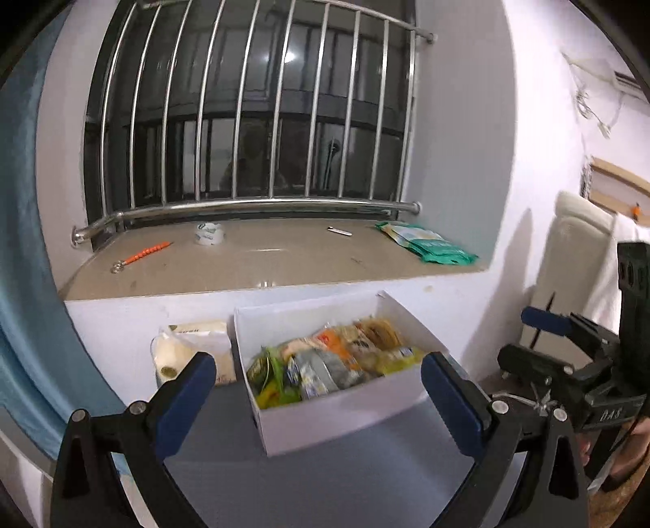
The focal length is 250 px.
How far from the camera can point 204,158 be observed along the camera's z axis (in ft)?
2.350

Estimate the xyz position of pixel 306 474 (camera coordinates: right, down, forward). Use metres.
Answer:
(-0.018, 0.257, 0.261)

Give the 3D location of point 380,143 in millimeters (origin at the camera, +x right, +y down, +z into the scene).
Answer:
(254, -576, 914)

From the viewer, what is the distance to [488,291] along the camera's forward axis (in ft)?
2.375

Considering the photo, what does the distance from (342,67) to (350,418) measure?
107.4 centimetres

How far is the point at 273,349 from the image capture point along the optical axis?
0.415 metres

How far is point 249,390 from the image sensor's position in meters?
0.258

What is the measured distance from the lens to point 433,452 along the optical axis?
28.8cm

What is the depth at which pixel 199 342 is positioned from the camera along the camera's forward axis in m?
0.347

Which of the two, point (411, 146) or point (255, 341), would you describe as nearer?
point (255, 341)

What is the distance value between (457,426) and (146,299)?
505 millimetres

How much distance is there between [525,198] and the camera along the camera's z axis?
1.940 feet

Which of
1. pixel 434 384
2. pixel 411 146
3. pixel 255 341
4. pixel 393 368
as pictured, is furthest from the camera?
pixel 411 146

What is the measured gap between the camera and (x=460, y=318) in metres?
0.732

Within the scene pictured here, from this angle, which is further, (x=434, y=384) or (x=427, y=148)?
(x=427, y=148)

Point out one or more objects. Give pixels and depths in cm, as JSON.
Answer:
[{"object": "box", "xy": [325, 418], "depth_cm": 27.5}]

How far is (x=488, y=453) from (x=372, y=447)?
1.067 ft

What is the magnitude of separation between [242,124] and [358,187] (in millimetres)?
504
